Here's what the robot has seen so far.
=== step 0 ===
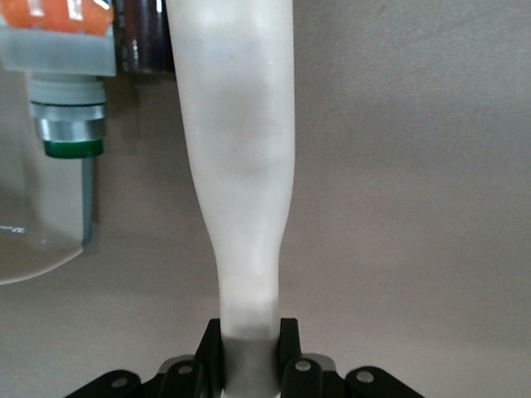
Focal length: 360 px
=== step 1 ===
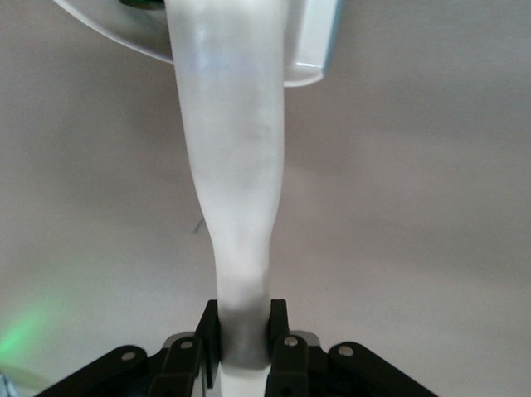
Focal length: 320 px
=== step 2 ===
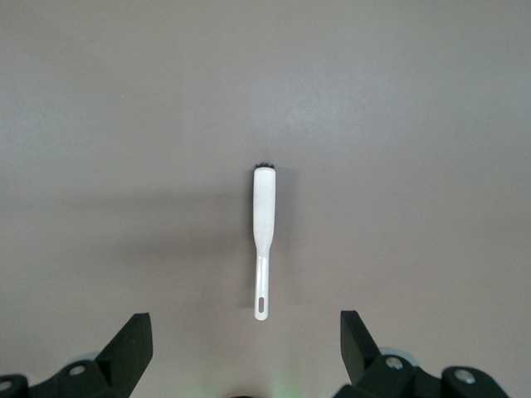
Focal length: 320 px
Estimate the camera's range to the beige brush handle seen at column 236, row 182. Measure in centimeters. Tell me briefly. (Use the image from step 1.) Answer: 13.1 centimetres.
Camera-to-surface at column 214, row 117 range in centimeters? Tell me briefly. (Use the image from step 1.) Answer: Roughly 12.6 centimetres from the viewpoint.
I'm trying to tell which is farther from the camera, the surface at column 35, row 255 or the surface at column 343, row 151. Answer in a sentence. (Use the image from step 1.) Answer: The surface at column 35, row 255, it's more distant.
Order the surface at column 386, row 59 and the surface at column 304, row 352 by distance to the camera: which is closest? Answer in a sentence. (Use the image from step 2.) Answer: It looks like the surface at column 386, row 59 is nearer.
